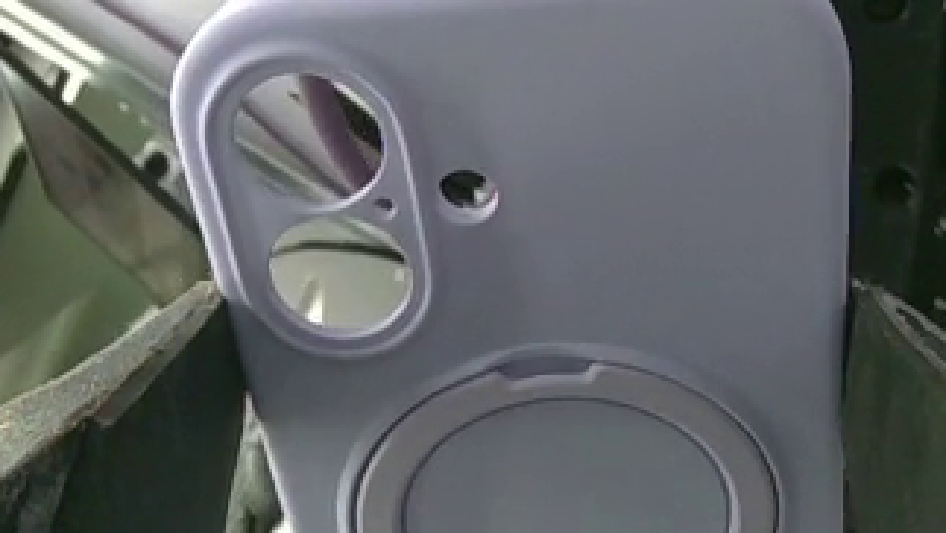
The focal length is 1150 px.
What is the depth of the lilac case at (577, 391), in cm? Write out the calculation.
Real size ≈ 7.0 cm
Opposite edges: (263, 414), (838, 373)
Size in pixels = √((838 − 263)² + (414 − 373)²) = 576 px
Distance from the camera = focal length × real size / size in pixels = 1150 × 7.0 / 576 = 14.0 cm
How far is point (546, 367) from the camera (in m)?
0.139
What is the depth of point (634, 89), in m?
0.123
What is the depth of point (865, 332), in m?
0.131
